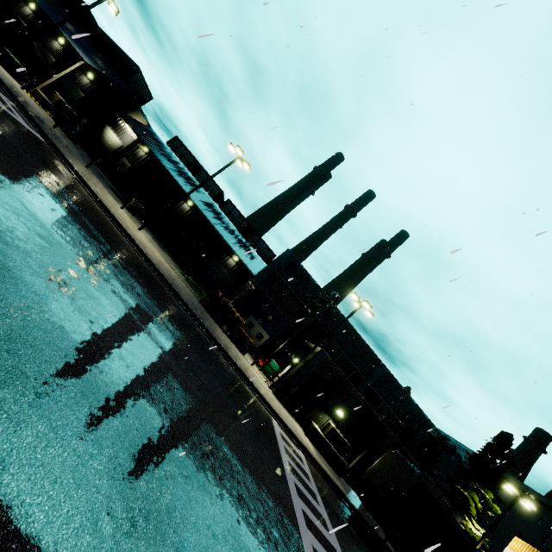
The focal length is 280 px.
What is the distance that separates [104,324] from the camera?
21.5 feet

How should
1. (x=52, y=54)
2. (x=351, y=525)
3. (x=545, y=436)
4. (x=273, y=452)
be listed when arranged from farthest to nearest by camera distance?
(x=545, y=436), (x=52, y=54), (x=351, y=525), (x=273, y=452)

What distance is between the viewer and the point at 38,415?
11.3 feet

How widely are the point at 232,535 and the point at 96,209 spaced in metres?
15.5

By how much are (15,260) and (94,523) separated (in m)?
4.85

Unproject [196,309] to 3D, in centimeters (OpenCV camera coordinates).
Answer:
(-515, 214, 1783)

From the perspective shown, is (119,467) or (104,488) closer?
(104,488)

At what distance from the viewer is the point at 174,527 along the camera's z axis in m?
4.03

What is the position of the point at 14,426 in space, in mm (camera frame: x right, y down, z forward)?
(-2934, 1687, 3094)

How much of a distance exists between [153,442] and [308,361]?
17.0 m

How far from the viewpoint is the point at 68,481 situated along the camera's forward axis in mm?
3176

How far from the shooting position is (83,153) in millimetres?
26672

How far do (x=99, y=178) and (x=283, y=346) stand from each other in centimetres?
2289

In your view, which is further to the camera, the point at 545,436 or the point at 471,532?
the point at 545,436

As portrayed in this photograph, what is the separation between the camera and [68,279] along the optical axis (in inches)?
259

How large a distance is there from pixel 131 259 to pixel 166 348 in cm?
663

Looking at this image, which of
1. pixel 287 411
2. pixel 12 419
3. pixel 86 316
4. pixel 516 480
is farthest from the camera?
pixel 516 480

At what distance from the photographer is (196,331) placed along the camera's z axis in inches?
571

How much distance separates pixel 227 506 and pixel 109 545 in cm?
312

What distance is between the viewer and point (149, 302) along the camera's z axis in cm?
1102

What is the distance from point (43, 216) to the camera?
8016 millimetres

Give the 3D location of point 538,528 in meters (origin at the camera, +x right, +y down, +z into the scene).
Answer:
(31.19, 29.96, 32.78)

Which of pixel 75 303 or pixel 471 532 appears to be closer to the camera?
pixel 75 303
